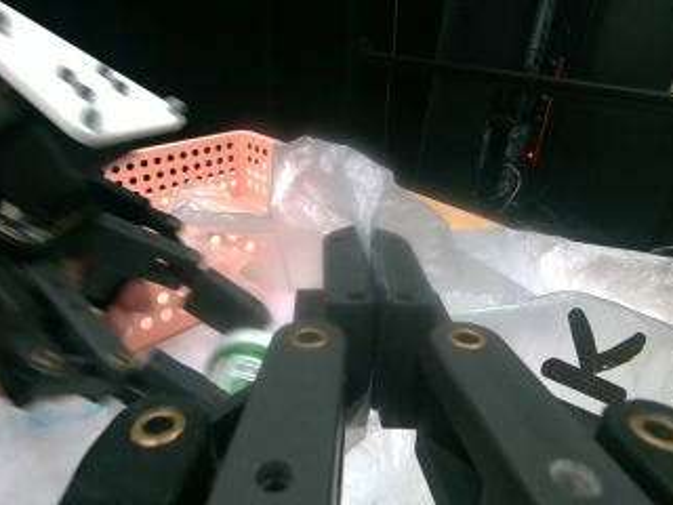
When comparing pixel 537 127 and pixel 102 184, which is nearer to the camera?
pixel 102 184

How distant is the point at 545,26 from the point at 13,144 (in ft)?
6.44

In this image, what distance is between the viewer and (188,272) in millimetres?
208

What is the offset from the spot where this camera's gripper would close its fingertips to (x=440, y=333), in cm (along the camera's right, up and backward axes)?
(1.1, -0.7, 3.9)

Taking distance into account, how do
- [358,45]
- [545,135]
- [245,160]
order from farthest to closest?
[545,135] → [358,45] → [245,160]

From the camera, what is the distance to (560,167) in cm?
187.7

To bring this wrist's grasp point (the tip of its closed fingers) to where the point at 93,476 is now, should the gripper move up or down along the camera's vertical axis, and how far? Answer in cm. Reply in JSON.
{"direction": "down", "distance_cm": 1.8}

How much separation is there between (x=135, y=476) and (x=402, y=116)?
1.64m

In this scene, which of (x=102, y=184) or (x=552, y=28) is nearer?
(x=102, y=184)

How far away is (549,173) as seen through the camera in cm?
193.1

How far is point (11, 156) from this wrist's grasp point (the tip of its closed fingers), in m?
0.11

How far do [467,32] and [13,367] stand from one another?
173.4cm

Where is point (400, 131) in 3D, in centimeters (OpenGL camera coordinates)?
(22.4, 42.6, -161.5)

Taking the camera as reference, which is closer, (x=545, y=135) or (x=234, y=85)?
(x=234, y=85)

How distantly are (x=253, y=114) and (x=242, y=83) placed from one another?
10.2 centimetres

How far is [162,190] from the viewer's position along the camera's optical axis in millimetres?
500

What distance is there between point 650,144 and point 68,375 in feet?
6.00

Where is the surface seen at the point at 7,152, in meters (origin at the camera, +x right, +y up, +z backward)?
(-0.100, 0.031, -0.136)

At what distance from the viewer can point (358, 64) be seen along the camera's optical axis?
1.33m

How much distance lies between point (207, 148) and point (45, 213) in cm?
38.4

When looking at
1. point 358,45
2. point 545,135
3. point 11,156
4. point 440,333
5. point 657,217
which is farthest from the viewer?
point 545,135

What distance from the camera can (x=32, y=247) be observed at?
0.15 metres

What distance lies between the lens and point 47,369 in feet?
0.43

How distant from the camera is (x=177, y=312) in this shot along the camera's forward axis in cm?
33.2

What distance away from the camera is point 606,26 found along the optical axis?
63.79 inches

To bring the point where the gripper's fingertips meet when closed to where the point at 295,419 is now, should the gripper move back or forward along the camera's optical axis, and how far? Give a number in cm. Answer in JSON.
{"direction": "back", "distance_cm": 5.7}

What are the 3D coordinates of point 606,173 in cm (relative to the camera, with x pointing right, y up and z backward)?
(98.7, 28.9, -168.9)
